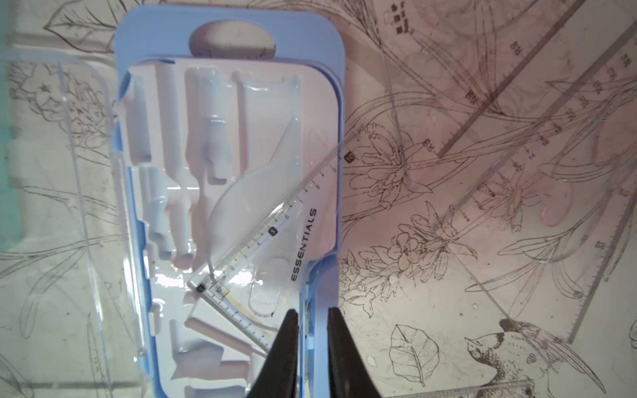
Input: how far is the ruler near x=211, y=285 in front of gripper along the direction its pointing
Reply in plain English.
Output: 2.7 centimeters forward.
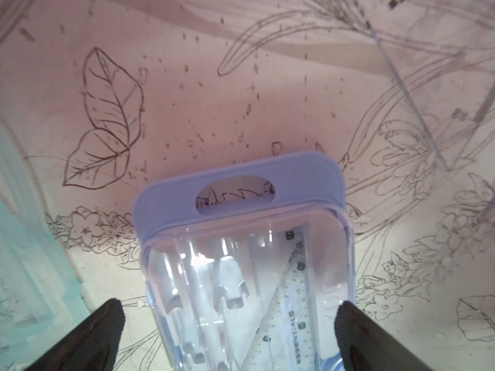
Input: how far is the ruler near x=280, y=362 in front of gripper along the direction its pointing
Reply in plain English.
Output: 0.7 centimeters forward.
